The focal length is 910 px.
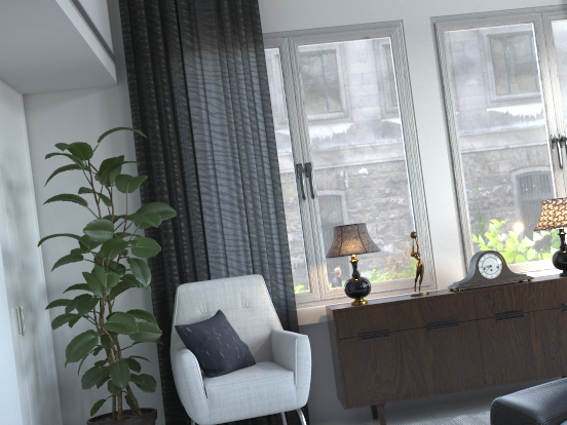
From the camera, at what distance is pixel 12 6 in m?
3.31

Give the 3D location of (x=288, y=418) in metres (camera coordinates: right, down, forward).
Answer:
(0.03, 1.05, 4.66)

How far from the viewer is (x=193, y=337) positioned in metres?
4.18

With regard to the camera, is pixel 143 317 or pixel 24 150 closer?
pixel 143 317

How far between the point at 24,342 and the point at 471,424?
2083mm

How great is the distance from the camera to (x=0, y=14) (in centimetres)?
339

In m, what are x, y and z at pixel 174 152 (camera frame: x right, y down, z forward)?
(-0.55, -0.30, 4.71)

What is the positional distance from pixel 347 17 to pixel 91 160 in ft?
5.08

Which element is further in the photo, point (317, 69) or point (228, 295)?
point (317, 69)

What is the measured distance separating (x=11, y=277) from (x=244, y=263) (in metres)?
1.13

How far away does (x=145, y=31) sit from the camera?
4.73 meters

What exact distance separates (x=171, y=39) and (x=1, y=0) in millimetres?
1577

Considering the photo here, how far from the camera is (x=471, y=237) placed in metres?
4.89

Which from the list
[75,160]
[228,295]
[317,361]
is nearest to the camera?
[75,160]

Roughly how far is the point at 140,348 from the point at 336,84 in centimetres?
174

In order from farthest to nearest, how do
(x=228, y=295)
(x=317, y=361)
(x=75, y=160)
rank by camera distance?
(x=317, y=361)
(x=228, y=295)
(x=75, y=160)

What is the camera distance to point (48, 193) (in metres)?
4.82

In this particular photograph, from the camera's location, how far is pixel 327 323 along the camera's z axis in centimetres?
484

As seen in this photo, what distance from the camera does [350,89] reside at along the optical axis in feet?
16.2

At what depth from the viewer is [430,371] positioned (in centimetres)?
435

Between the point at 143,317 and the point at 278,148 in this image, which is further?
the point at 278,148

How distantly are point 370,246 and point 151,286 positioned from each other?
115 centimetres

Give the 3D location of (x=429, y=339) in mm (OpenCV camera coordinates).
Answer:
(709, 616, 4361)
